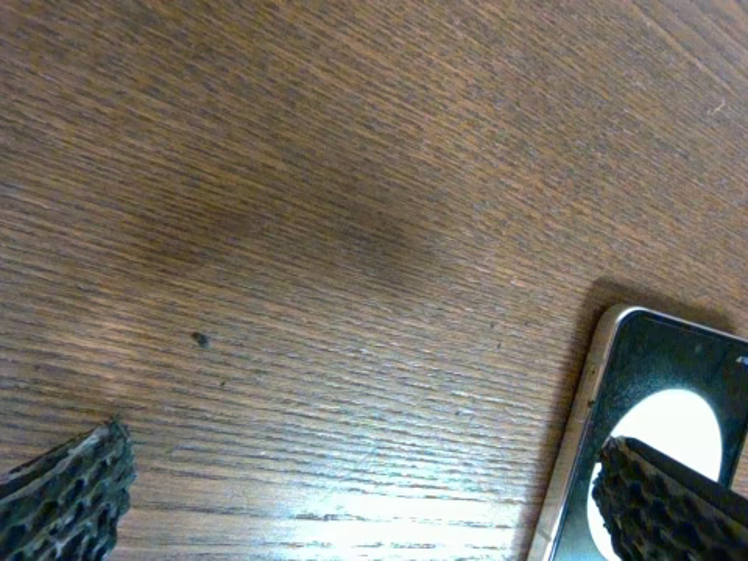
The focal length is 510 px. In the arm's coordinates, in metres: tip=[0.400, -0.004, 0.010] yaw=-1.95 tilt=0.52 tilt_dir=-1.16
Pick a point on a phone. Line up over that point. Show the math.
Phone: pixel (670, 384)
Where the gripper would land: (333, 419)
Gap right in the image ≈ 0.100 m
Gap up in the image ≈ -0.001 m
Image right, in the arm's axes = (cos(yaw), sin(yaw)) = (cos(-1.95), sin(-1.95)) = (-0.370, -0.929)
Image up, in the arm's axes = (-sin(yaw), cos(yaw)) = (0.929, -0.370)
Move = gap right * image right + gap up * image up = 0.100 * (-0.370, -0.929) + (-0.001) * (0.929, -0.370) = (-0.038, -0.093) m
Goal = tip + move = (0.400, -0.004) + (-0.038, -0.093) = (0.362, -0.097) m
Length of the move = sqrt((-0.038)^2 + (-0.093)^2) = 0.100 m
Lined up before moving (within 0.02 m)? 0.100 >= 0.02, so no
